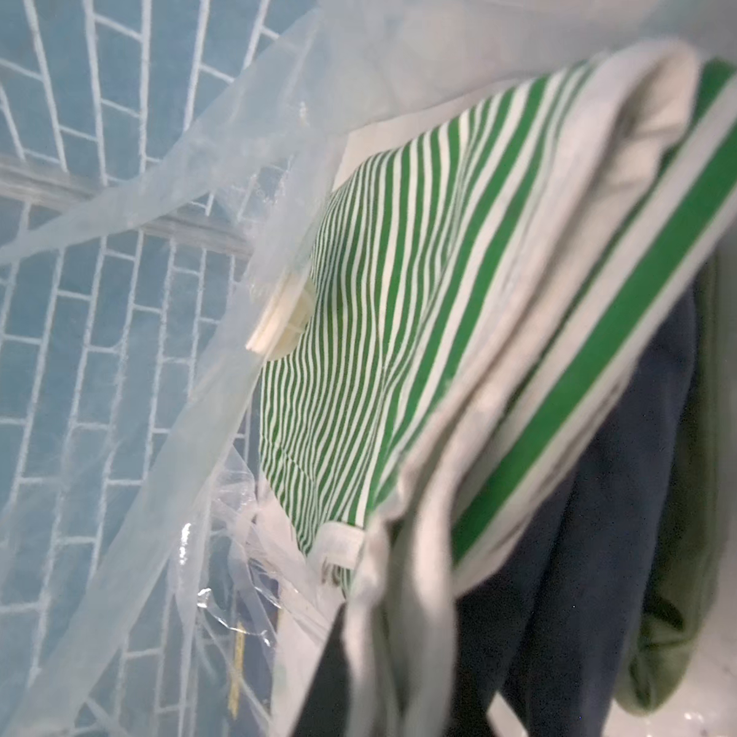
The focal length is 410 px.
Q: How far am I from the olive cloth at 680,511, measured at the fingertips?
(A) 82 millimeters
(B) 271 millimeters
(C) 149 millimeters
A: A
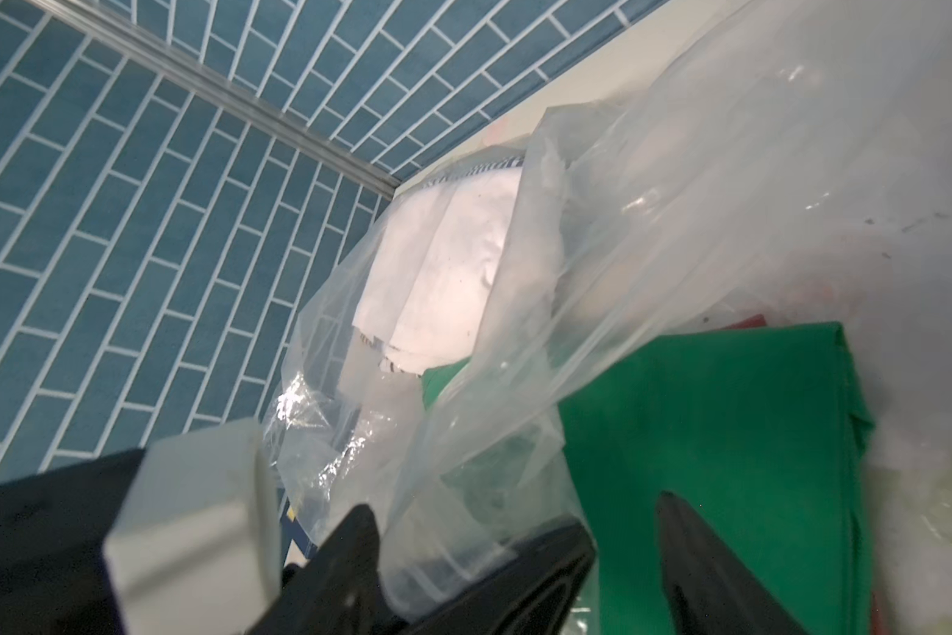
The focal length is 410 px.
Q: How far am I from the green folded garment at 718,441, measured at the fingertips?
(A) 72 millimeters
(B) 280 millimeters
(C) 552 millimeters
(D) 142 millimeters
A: D
